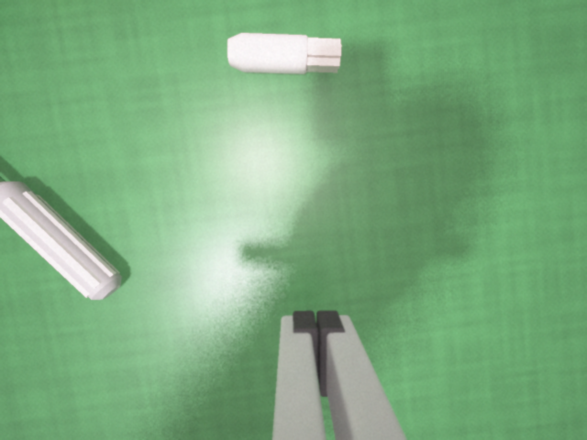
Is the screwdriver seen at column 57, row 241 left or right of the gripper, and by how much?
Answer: left 11.4 centimeters
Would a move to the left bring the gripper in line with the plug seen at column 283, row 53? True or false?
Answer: true
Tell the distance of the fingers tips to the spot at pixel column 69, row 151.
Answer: about 14.6 centimeters
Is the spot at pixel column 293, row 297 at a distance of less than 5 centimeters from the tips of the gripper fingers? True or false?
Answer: true
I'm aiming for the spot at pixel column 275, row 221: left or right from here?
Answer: left
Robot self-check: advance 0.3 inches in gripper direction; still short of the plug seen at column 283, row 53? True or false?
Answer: true
